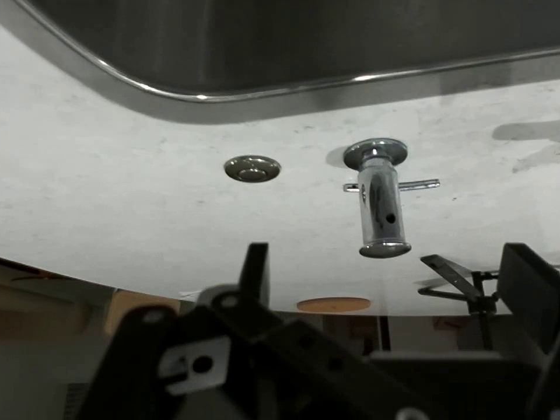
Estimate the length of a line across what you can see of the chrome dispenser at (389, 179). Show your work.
Actual span: about 8.5 cm
Edges: (379, 138), (408, 251)
Span in the image = sqrt((408 - 379)^2 + (251 - 138)^2) = 117 px
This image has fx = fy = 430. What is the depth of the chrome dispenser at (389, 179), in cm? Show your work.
Depth = focal length * actual span / span in the image = 430 * 8.5 / 117 = 31.2 cm
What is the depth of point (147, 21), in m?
0.21
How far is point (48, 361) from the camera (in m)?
4.76
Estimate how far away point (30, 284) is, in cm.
400.9
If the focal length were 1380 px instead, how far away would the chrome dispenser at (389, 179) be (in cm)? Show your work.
Depth = focal length * actual span / span in the image = 1380 * 8.5 / 117 = 100.3 cm
